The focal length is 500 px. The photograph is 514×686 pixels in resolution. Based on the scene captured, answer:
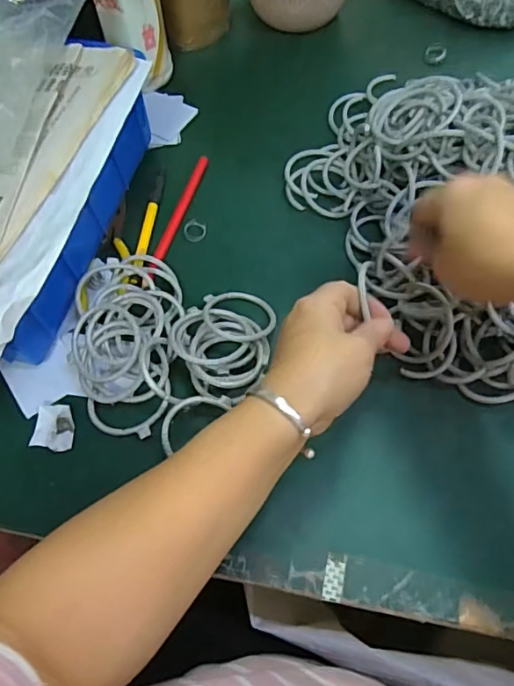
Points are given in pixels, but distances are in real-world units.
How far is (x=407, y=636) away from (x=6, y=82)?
2.568 feet

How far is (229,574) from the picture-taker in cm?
33.5

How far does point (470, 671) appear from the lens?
0.408 metres

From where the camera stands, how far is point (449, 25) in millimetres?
604

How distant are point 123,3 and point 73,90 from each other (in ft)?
0.443

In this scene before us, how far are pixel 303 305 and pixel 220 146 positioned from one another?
27.1cm

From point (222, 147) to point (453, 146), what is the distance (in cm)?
22.0

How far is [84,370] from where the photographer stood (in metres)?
0.386

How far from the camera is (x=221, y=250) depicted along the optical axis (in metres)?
0.458

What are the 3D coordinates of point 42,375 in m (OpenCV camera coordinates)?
(-0.175, 0.026, 0.400)

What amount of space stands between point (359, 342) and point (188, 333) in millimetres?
153

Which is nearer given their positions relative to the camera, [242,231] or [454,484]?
[454,484]

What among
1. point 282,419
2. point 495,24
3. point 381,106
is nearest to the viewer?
point 282,419

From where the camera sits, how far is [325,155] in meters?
0.491

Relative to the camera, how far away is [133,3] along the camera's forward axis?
1.539ft

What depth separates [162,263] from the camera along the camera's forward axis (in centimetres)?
44.5

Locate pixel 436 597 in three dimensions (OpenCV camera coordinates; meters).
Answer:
(0.118, 0.168, 0.330)

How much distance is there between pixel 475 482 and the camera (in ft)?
1.181

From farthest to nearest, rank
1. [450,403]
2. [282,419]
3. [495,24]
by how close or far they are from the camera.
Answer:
1. [495,24]
2. [450,403]
3. [282,419]

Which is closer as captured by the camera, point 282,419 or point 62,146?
point 282,419

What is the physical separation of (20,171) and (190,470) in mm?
253

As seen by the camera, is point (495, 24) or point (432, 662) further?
point (495, 24)

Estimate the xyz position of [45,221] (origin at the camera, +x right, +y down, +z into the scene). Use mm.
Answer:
(-148, -85, 344)
